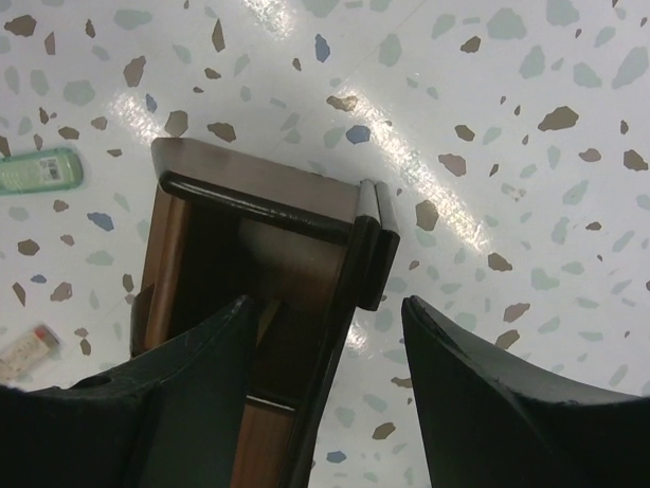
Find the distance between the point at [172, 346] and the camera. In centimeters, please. 9 centimeters
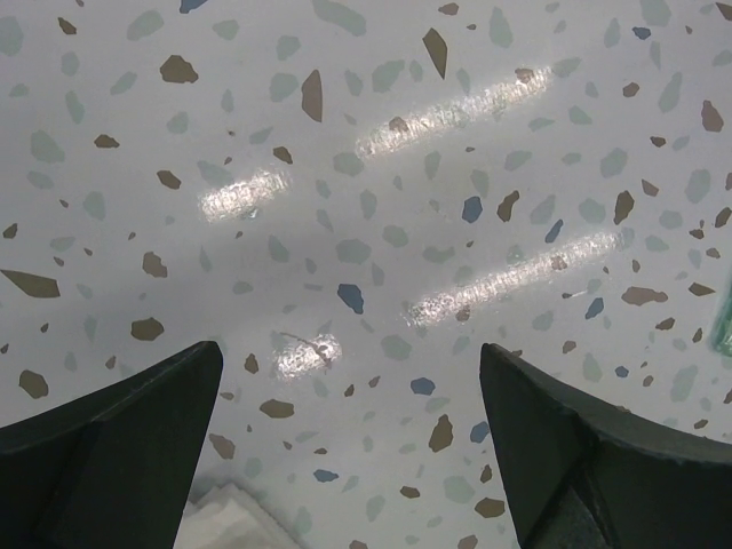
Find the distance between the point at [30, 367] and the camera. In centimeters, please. 26 centimeters
